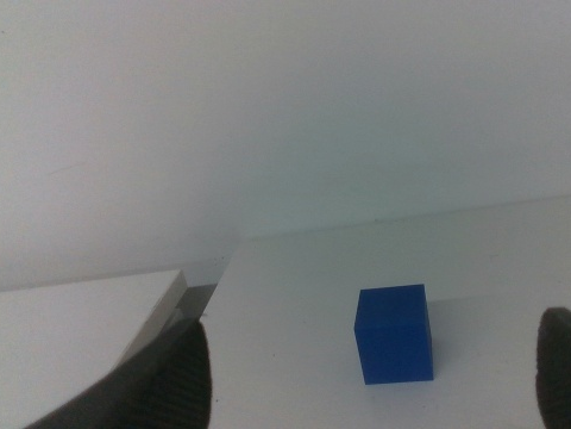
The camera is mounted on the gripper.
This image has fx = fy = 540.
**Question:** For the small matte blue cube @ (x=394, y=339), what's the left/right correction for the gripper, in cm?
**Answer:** right: 2.3 cm

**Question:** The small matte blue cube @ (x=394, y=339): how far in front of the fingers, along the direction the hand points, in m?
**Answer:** approximately 0.218 m

